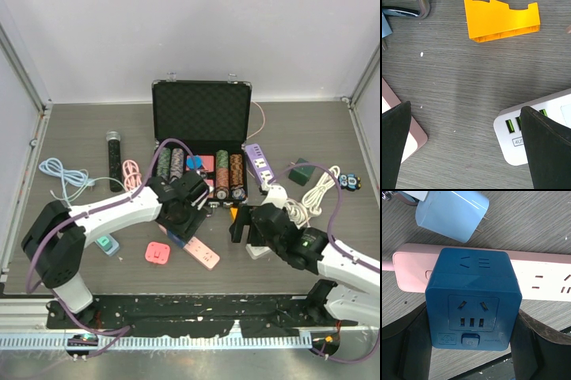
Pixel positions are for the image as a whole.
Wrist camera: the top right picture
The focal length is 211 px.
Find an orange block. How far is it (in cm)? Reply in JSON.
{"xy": [501, 17], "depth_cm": 18.6}
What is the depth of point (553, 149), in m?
0.091
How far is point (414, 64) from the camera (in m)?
0.251
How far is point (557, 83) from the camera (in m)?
0.205
